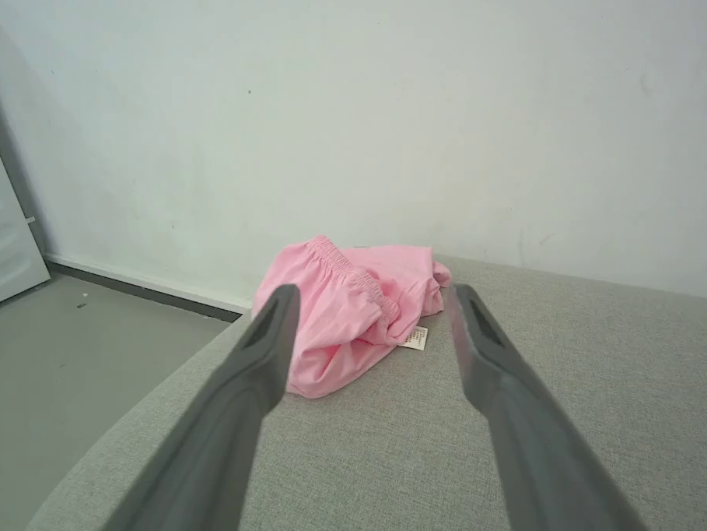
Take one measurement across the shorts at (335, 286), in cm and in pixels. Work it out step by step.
Actual size ≈ 12.8 cm
Endpoints: (303, 242), (386, 355)
Size in the image = √((386 − 303)² + (355 − 242)²) = 140 px
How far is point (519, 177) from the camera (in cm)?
60.0
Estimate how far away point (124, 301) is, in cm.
114.7
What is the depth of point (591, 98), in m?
0.519
